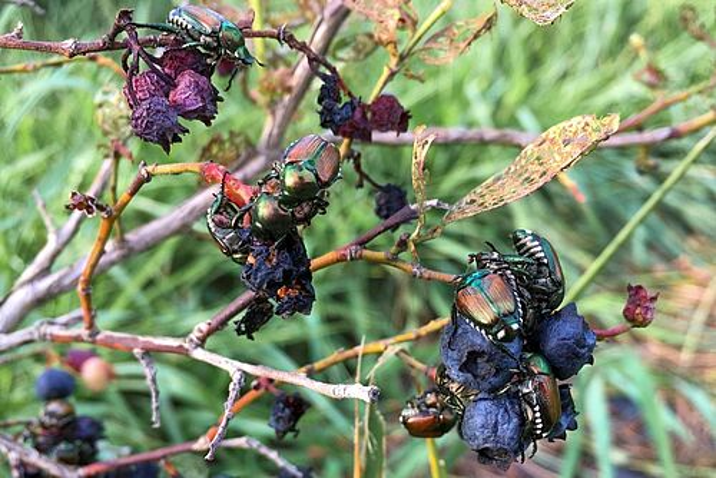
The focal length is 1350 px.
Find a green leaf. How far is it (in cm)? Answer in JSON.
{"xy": [537, 165], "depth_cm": 19.1}
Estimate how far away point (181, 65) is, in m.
0.183
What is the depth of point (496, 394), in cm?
18.0
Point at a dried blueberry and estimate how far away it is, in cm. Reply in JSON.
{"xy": [477, 357], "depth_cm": 18.0}
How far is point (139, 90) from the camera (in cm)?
18.0
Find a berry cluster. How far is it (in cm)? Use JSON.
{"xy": [507, 355], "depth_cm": 18.0}
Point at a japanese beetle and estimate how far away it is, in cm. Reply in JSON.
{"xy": [206, 35], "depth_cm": 18.0}
